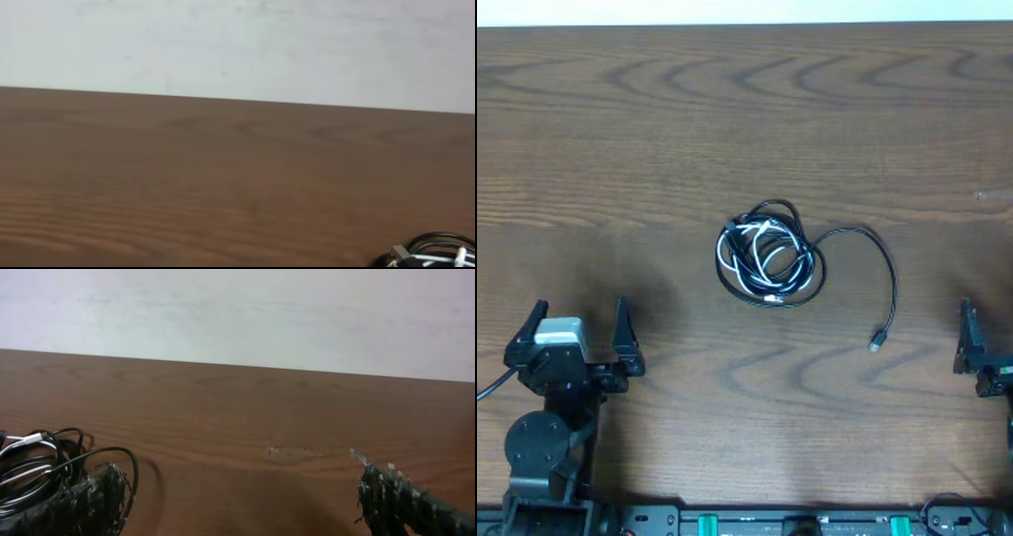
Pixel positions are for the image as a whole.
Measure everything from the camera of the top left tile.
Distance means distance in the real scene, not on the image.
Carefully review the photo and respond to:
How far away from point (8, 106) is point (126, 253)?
35.9cm

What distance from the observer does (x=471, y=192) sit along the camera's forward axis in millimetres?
449

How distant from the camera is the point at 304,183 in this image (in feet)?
1.409

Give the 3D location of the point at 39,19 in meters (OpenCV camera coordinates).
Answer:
(-0.301, -0.173, 0.543)

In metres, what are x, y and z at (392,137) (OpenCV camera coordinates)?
(0.219, 0.007, 0.555)

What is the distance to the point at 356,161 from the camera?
19.02 inches

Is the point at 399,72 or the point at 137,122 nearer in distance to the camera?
the point at 137,122

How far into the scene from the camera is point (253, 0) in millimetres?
553

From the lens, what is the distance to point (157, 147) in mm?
465

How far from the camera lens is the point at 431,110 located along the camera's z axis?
2.131 feet

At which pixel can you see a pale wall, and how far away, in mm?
[286, 10], 562 mm

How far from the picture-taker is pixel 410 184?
45.1 cm

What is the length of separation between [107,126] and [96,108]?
0.224ft

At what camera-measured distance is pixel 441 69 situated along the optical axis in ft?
2.031

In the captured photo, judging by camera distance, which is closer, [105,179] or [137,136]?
[105,179]

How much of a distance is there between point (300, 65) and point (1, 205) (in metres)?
0.456

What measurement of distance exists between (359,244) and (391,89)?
35.4cm

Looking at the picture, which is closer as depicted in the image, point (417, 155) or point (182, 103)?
point (417, 155)
